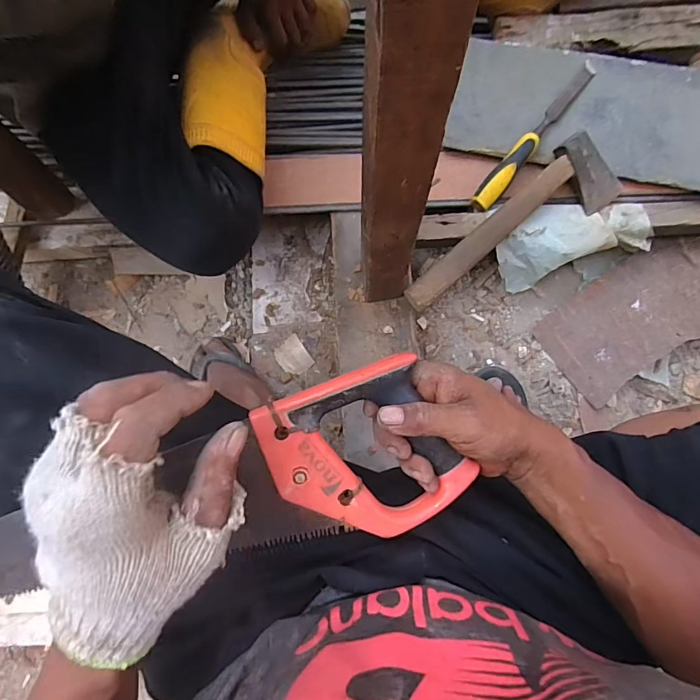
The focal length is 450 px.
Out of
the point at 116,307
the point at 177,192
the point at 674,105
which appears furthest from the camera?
the point at 116,307

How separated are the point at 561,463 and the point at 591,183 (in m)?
0.46

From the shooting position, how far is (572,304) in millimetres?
720

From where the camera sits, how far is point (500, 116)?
644 mm

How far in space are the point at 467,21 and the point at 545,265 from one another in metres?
0.47

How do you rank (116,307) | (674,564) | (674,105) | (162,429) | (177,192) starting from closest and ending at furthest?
1. (162,429)
2. (674,564)
3. (177,192)
4. (674,105)
5. (116,307)

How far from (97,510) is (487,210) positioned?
609 mm

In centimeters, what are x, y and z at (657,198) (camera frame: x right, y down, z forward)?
(43.5, -21.5, 63.9)

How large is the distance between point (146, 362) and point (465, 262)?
0.43 metres

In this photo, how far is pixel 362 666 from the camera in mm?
242

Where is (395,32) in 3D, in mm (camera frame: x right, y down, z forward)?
(25, -173, 246)

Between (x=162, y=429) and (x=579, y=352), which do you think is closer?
(x=162, y=429)

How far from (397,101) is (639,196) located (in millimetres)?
517

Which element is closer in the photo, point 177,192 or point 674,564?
point 674,564

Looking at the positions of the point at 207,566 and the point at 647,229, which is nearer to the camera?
the point at 207,566

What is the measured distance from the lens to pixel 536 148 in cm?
63.5

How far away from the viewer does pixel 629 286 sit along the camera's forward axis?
0.70 meters

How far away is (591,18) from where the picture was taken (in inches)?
25.43

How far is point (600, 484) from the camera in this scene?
333mm

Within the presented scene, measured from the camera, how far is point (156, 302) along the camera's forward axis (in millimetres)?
798

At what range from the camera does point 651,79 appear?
23.97 inches

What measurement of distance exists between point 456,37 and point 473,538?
35.7 centimetres

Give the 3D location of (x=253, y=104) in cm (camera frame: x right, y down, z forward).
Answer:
(-13.5, -34.2, 63.2)
